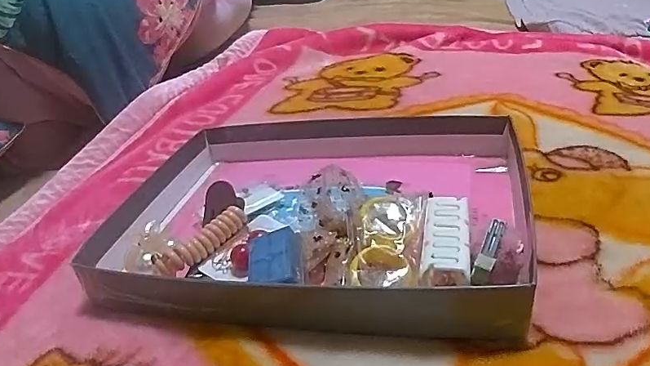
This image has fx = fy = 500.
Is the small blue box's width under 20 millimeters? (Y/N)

N

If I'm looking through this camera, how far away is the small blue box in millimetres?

~295 millimeters

